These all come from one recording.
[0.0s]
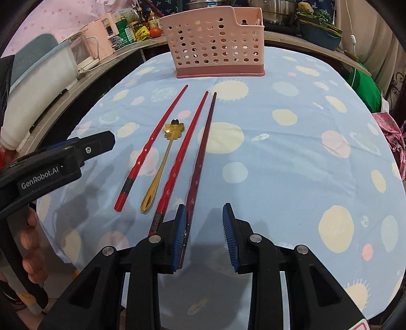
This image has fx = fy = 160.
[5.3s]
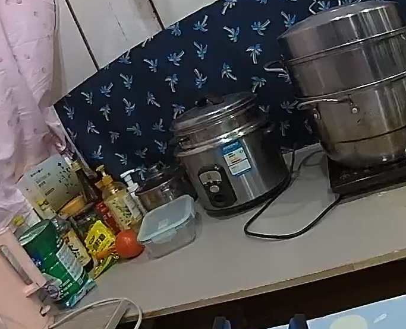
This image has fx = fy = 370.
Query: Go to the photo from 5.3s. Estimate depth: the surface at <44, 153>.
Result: Looks like 1210 millimetres.
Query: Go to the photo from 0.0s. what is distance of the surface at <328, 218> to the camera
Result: Roughly 106 millimetres.
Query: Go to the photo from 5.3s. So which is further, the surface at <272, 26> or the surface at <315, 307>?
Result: The surface at <272, 26> is further away.
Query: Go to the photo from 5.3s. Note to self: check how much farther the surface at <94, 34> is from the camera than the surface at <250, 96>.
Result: About 356 millimetres further away.
